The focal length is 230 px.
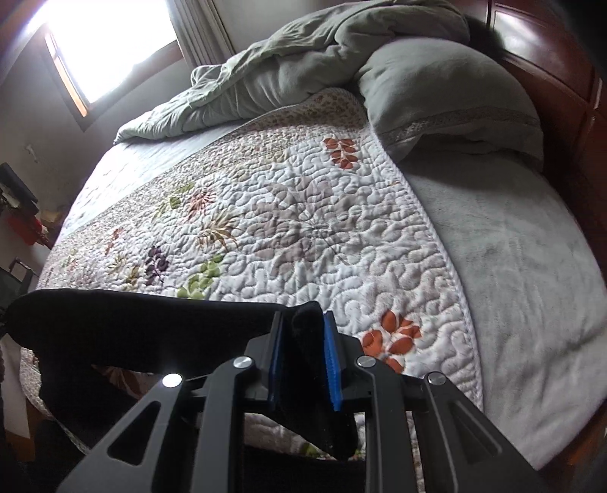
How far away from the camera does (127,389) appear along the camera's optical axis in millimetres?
213

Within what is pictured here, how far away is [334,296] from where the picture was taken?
234 millimetres

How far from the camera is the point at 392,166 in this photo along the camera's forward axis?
0.31m

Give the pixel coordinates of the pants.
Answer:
(133, 322)

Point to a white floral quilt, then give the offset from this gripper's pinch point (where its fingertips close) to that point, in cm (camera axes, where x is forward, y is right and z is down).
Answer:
[311,227], offset (16.0, 0.9, -7.6)

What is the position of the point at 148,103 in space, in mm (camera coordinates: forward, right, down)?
(1362, -1371, -1366)

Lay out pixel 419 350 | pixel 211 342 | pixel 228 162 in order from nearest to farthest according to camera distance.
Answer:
pixel 211 342, pixel 419 350, pixel 228 162

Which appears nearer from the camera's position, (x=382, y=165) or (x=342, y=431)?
(x=342, y=431)

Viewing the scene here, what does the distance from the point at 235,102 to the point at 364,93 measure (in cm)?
38.7

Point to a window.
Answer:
(114, 41)

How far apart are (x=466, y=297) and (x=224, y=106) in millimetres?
755

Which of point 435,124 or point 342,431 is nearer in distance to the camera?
point 342,431

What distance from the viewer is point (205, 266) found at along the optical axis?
300mm

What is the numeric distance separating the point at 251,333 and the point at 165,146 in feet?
3.06

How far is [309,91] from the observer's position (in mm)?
411

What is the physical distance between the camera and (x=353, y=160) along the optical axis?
1.111ft

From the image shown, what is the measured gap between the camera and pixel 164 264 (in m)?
0.33

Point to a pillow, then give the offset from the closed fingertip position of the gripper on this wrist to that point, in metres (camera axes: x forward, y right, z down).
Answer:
(447, 94), offset (0.116, 0.226, -0.294)

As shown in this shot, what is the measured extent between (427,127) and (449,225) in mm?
165

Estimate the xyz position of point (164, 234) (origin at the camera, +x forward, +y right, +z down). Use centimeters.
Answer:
(37.6, -25.9, -4.5)

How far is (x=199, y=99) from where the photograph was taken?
0.59 metres
